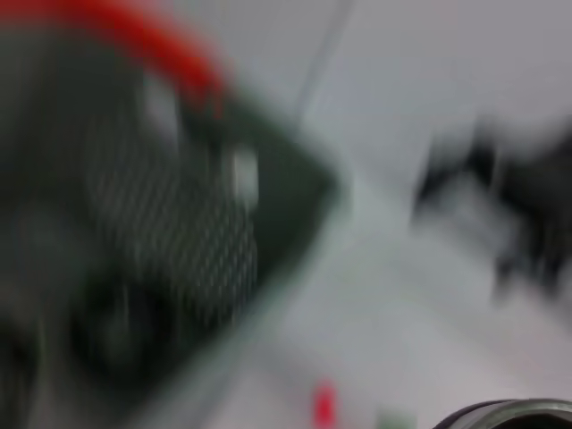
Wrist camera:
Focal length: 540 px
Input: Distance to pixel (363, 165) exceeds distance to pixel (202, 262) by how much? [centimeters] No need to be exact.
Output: approximately 44 cm
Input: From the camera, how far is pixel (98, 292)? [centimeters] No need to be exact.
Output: approximately 44 cm
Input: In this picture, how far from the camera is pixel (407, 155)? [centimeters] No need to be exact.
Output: approximately 85 cm
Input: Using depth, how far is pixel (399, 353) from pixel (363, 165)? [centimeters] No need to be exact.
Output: approximately 39 cm
